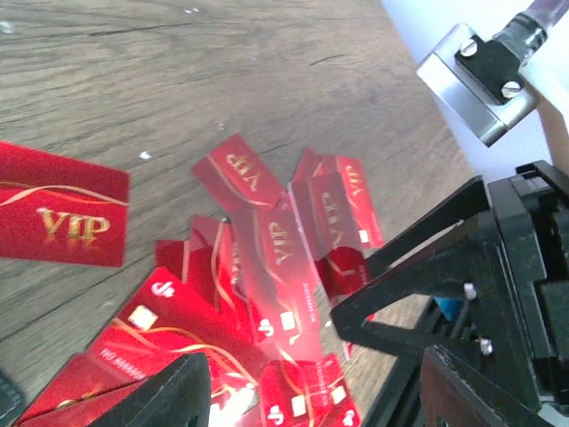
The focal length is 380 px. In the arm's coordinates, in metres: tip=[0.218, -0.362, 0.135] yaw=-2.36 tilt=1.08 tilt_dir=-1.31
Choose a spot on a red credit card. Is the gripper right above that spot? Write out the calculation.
Red credit card: pixel (63, 205)
Where the gripper would land: (140, 392)
Offset right in the image ≈ -0.051 m
Offset up in the image ≈ 0.081 m
Image right, in the arm's axes = (cos(yaw), sin(yaw)) = (cos(-2.36), sin(-2.36)) = (-0.710, -0.704)
Image up, in the arm's axes = (-sin(yaw), cos(yaw)) = (0.704, -0.710)
Move = offset right × image right + offset up × image up = -0.051 × (-0.710, -0.704) + 0.081 × (0.704, -0.710) = (0.093, -0.022) m
Goal = tip + move = (0.218, -0.362) + (0.093, -0.022) = (0.311, -0.384) m
Length of the move = √(0.093² + (-0.022)²) = 0.096 m
Lined up (within 0.02 m)? 0.096 ≥ 0.02, so no
